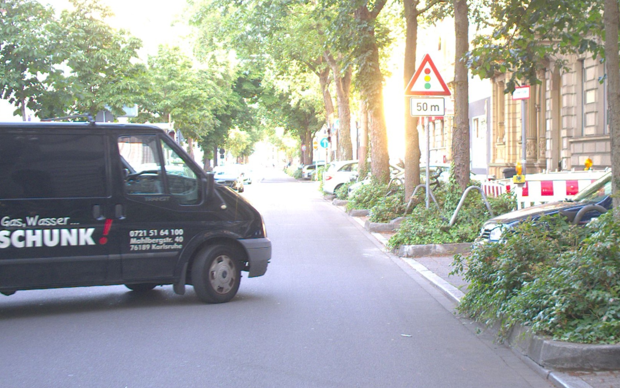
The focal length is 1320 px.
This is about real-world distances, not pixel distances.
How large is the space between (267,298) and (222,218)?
1454 mm

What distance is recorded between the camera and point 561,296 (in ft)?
34.3

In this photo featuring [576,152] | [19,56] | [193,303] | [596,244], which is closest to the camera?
[596,244]

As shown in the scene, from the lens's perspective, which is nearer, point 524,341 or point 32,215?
point 524,341

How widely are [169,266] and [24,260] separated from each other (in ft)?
5.28

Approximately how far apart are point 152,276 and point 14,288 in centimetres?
146

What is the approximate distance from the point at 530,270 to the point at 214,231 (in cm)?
384

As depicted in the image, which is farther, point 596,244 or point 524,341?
point 596,244

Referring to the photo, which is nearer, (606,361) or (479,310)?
(606,361)

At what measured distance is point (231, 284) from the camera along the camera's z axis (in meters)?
14.2

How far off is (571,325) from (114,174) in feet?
17.4

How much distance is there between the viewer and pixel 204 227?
1404cm

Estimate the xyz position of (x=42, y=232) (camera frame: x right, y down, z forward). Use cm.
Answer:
(-263, 38, 1300)

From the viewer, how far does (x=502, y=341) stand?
11.7 metres

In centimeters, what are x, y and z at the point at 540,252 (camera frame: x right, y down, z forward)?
(207, 52, 1183)

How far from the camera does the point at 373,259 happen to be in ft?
68.5

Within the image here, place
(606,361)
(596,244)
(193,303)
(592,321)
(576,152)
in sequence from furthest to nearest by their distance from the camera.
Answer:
1. (576,152)
2. (193,303)
3. (596,244)
4. (592,321)
5. (606,361)

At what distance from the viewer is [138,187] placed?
13.6m

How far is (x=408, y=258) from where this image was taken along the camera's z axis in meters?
21.3

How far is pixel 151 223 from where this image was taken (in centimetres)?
1373

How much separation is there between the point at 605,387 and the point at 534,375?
854 mm

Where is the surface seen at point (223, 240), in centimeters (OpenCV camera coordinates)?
(-93, 49, 1408)

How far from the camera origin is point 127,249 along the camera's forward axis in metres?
13.5
